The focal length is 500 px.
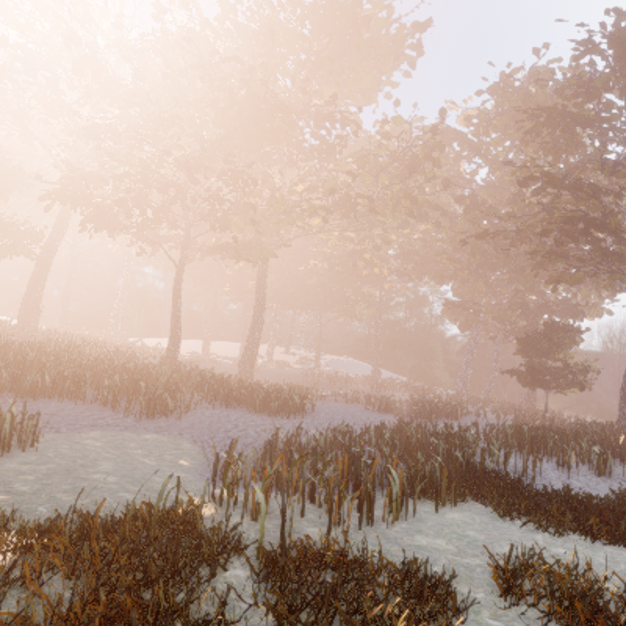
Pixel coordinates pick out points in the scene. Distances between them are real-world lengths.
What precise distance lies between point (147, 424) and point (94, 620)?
1486 centimetres

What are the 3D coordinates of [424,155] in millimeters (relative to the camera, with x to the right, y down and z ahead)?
(8803, -12454, 39348)

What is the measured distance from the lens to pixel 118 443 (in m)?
16.1

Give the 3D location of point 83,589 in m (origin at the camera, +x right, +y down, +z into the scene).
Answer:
(-2.45, 2.94, 5.39)

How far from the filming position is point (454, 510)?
38.1 feet

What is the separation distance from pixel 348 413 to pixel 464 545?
2301 cm

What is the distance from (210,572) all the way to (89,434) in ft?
40.2

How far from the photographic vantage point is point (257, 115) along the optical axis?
107 feet

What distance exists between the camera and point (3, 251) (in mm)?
36767

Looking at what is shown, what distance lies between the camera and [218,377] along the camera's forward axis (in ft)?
107

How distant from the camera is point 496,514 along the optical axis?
11.5 m

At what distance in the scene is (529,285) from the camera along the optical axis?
50704 millimetres

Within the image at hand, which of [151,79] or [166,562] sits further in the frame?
[151,79]

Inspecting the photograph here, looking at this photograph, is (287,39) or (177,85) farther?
(287,39)

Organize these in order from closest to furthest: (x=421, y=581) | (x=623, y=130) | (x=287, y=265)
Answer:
(x=421, y=581), (x=623, y=130), (x=287, y=265)

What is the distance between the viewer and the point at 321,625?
17.9 ft

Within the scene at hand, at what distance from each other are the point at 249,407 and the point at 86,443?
41.4 ft

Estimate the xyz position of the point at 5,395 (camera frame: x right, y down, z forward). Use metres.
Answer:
(-11.67, 3.10, 18.94)

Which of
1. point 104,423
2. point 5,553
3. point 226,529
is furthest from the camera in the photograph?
point 104,423

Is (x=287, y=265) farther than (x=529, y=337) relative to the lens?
Yes

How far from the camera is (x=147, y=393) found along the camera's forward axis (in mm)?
21451

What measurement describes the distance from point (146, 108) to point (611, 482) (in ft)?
96.4

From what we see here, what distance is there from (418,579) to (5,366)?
18775mm
